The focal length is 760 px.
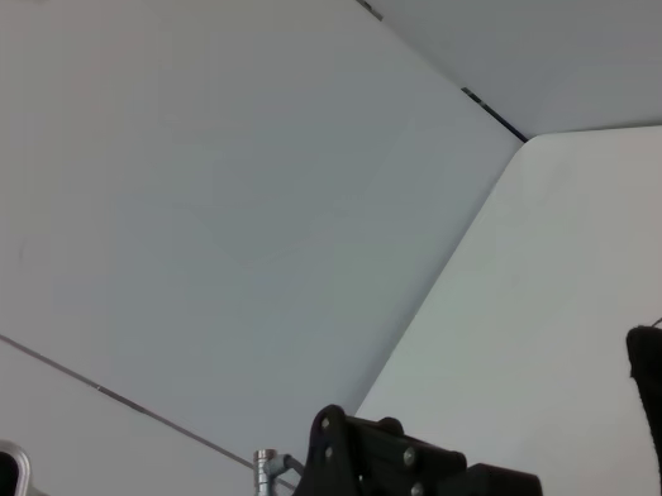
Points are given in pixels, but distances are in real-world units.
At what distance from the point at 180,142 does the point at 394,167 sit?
0.670 feet

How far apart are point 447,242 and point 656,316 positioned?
284mm

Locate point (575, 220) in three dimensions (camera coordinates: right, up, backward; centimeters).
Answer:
(20.1, 2.2, -62.9)

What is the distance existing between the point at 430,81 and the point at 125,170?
295mm

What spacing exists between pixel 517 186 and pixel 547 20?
20.3cm

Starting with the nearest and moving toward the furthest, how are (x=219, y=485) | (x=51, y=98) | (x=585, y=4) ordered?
(x=585, y=4), (x=51, y=98), (x=219, y=485)

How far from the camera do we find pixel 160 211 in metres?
0.646

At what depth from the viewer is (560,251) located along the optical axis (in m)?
0.621

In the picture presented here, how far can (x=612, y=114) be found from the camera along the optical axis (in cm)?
64.4

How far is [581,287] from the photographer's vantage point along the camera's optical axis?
57.4 centimetres

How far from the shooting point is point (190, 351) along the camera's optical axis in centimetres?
66.9

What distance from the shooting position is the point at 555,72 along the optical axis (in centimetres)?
62.7

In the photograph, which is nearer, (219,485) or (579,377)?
(579,377)

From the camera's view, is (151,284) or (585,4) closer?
(585,4)

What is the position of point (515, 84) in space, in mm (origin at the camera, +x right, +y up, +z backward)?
(164, 146, -683)

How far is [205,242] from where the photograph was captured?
0.664m

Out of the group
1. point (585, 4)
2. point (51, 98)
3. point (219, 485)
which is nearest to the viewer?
point (585, 4)

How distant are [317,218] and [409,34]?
187 mm

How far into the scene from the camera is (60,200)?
2.015 ft

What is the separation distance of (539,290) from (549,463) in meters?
0.157

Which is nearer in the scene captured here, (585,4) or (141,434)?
(585,4)

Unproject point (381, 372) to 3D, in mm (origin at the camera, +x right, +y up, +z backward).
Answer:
(49, -121, -742)

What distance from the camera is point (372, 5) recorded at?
68.9 centimetres
